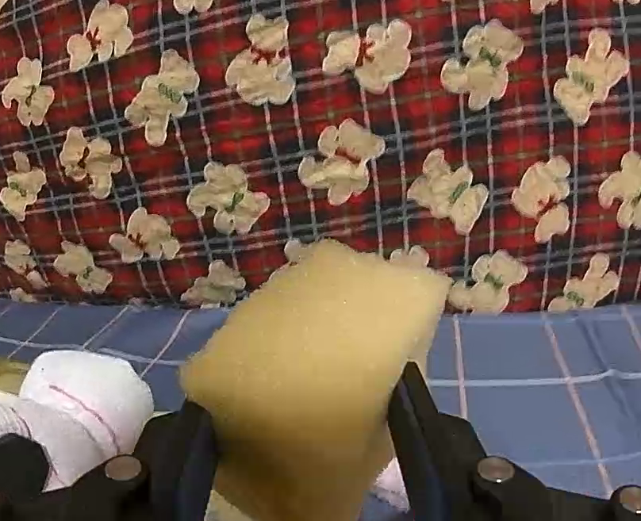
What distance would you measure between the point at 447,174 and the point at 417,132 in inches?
1.87

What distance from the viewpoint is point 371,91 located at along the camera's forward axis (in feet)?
1.268

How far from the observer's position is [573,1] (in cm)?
33.5

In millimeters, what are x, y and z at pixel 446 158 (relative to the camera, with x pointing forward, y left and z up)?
(410, -110, 88)

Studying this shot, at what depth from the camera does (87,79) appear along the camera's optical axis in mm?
397

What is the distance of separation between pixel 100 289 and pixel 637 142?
0.579m

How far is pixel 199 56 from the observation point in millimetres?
382

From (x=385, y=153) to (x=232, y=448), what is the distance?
345mm

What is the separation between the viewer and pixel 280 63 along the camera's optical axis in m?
0.382

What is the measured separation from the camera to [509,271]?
1.471ft

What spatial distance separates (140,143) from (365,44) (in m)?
0.222

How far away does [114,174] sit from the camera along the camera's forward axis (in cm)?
44.2

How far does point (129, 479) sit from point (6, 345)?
19.55 inches

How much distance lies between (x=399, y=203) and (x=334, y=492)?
354 mm

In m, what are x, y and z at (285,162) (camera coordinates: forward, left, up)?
(0.422, 0.031, 0.086)

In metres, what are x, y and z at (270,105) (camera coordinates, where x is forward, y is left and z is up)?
(0.399, 0.042, 0.131)

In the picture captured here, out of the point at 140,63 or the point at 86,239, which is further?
the point at 86,239

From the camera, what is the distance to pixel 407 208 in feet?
1.422

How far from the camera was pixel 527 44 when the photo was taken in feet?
1.170

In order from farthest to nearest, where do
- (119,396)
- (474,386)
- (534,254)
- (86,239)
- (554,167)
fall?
(86,239)
(534,254)
(554,167)
(474,386)
(119,396)

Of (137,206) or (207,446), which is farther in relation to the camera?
(137,206)

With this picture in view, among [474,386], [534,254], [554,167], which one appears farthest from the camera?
[534,254]

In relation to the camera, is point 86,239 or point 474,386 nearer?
point 474,386
